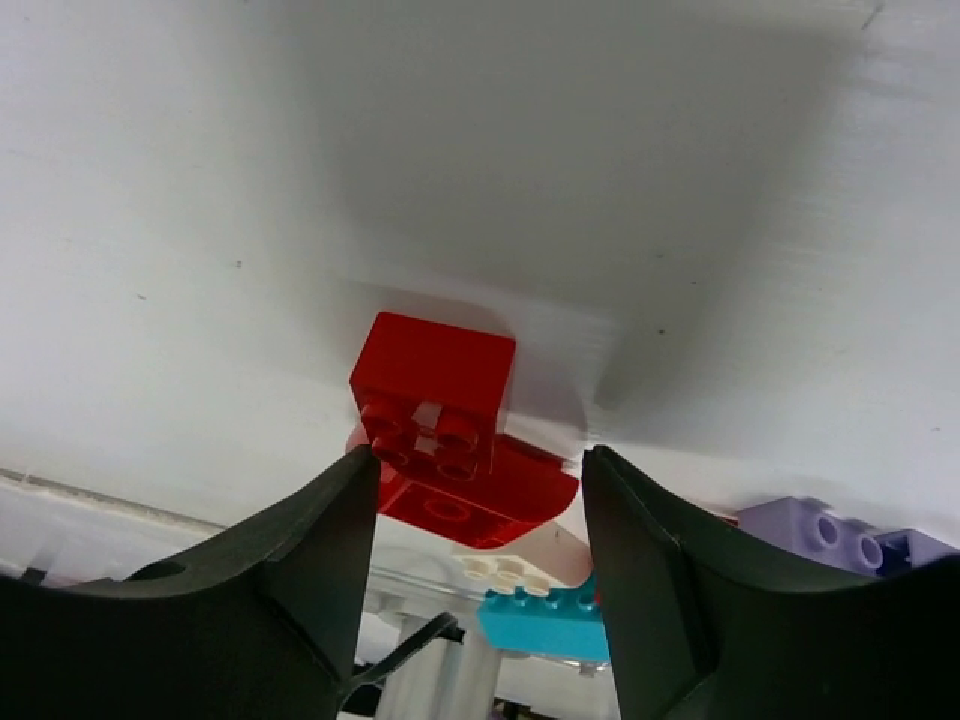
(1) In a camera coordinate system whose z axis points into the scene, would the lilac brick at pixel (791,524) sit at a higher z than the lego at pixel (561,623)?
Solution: no
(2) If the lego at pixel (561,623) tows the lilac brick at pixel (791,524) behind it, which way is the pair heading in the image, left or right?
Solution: left
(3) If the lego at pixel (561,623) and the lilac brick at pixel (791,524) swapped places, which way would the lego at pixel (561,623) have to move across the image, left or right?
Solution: right
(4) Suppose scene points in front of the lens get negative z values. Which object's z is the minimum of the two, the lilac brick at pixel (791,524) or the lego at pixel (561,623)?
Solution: the lego
